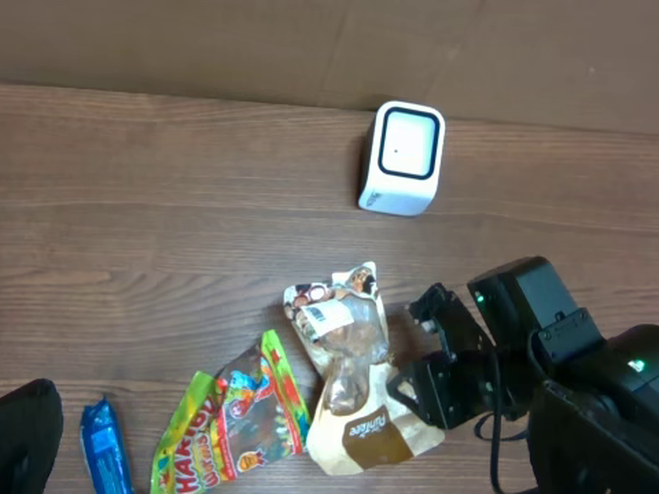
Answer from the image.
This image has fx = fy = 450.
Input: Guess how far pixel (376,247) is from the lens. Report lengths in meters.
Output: 0.591
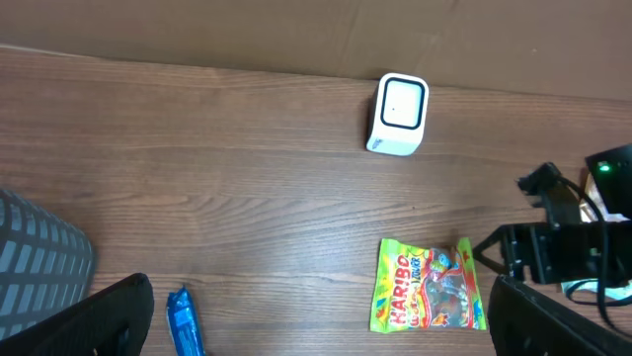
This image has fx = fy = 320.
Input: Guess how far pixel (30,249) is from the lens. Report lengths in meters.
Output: 0.314
